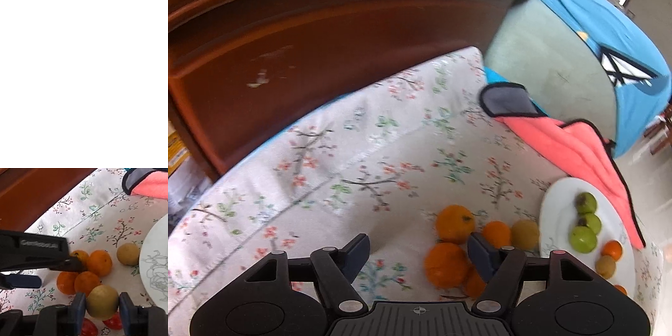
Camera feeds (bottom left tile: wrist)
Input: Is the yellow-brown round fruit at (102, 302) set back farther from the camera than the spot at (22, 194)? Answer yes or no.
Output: No
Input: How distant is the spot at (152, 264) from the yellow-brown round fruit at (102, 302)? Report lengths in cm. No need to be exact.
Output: Approx. 12 centimetres
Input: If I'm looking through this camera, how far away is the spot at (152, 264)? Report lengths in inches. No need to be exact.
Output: Approx. 9 inches
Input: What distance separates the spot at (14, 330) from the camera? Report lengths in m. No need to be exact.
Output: Approx. 0.08 metres
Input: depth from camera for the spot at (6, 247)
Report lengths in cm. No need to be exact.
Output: Approx. 15 centimetres
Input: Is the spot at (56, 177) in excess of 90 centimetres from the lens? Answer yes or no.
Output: No
